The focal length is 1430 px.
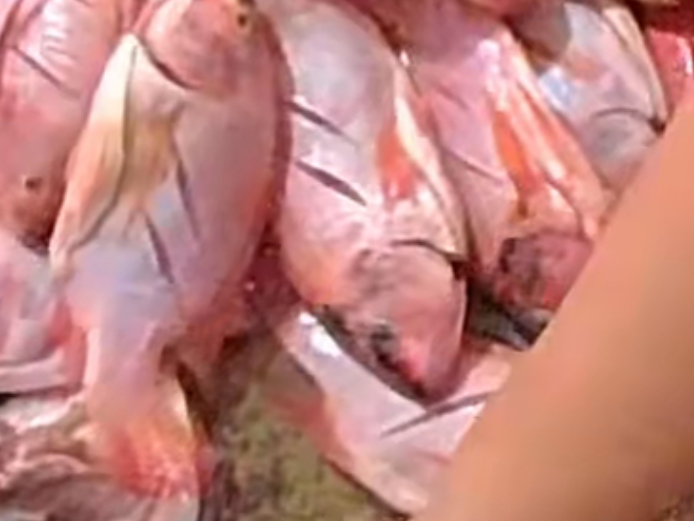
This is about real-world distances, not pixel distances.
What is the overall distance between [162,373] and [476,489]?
24.1cm

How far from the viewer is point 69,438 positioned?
57.1 centimetres

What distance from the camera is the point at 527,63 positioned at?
1.909ft

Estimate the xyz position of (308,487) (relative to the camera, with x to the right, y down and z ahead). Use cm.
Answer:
(-1.6, 9.5, 60.3)

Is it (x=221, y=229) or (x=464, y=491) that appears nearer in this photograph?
(x=464, y=491)

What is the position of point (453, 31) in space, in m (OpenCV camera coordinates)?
(0.045, -0.098, 0.607)

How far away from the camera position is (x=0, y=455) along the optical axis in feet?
1.879

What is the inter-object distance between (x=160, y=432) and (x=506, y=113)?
188mm

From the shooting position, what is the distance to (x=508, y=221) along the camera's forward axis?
575mm

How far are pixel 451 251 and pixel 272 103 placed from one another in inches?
3.71

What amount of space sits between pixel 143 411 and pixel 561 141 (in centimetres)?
19.9

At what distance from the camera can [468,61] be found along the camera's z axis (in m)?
0.596

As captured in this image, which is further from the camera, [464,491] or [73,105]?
[73,105]

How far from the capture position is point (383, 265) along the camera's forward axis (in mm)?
577

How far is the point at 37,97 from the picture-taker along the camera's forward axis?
578mm

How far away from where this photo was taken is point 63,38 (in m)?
0.582

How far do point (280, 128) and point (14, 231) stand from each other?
0.115m

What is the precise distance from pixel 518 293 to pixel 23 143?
0.680ft

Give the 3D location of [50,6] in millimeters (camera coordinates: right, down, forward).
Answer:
(-119, -102, 585)

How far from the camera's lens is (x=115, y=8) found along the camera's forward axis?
23.25 inches
